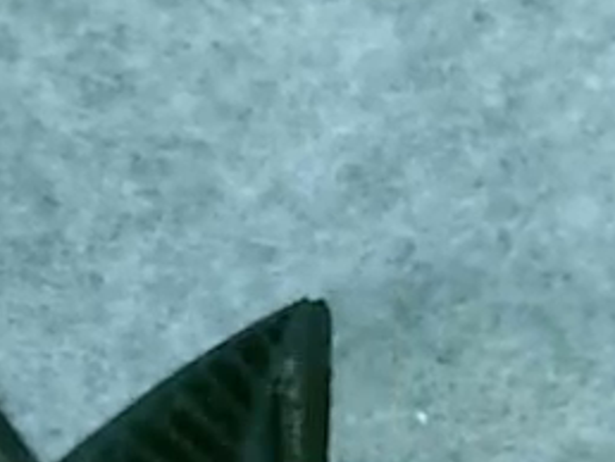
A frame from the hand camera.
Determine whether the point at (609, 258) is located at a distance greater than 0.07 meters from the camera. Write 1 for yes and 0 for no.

1

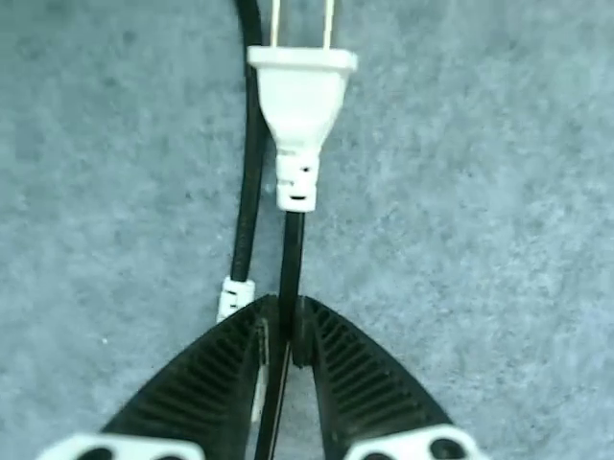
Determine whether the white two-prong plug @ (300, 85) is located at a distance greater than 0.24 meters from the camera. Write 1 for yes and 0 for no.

0

